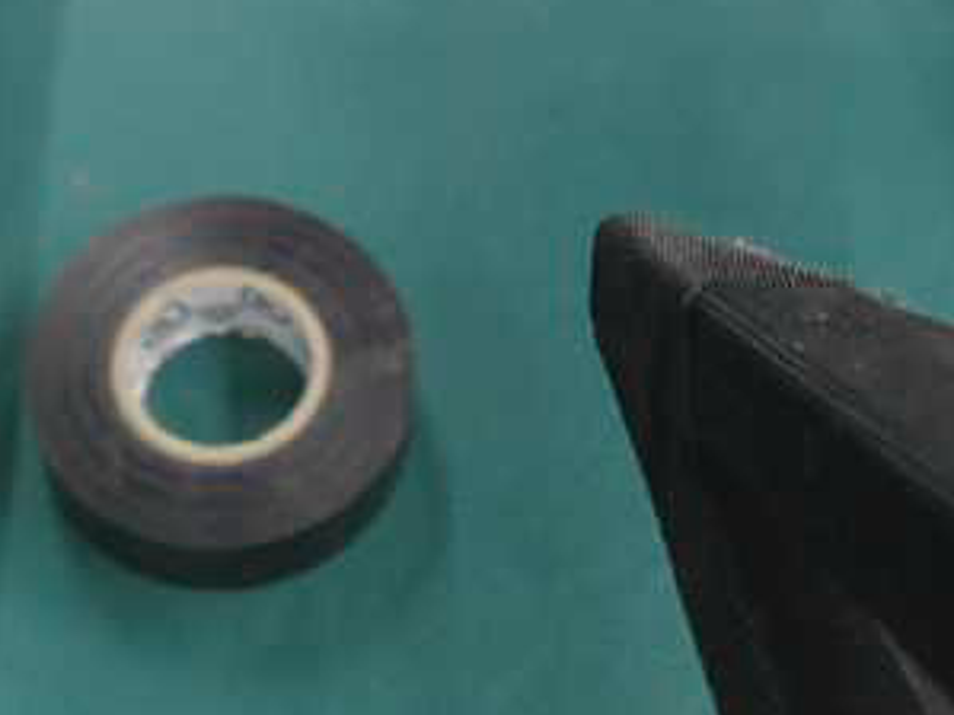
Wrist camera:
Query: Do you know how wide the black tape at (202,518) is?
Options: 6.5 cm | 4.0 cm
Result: 6.5 cm
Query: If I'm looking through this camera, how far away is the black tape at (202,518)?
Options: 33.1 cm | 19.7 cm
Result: 33.1 cm
